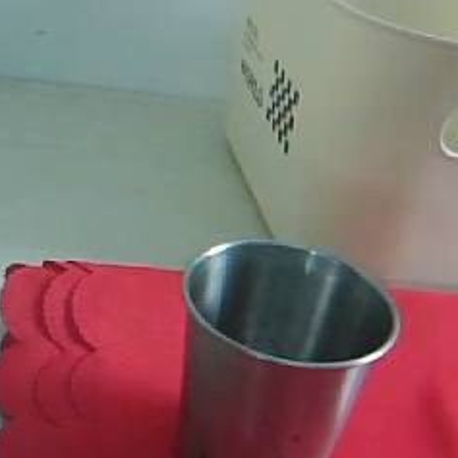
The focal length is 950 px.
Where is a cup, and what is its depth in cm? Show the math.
Location: (288, 329)
Edges: (183, 373), (363, 378)
Size in the image = √((363 - 183)² + (378 - 373)²) = 180 px
Physical size ≈ 6.2 cm
Depth = focal length · physical size / size in the image = 950 · 6.2 / 180 = 32.7 cm
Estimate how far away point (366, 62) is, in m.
0.409
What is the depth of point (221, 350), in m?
0.305
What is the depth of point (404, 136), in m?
0.416
